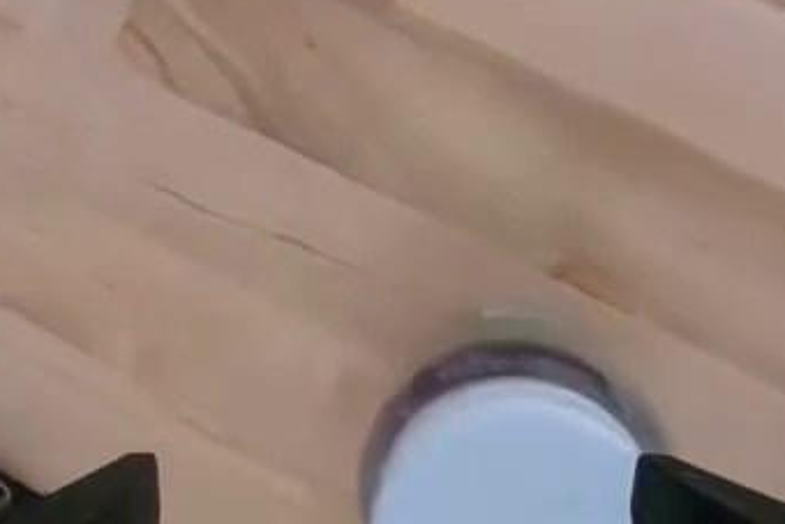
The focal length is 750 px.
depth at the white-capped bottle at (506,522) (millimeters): 124
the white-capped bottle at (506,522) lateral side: right
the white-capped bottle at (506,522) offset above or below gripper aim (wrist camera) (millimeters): 14 down
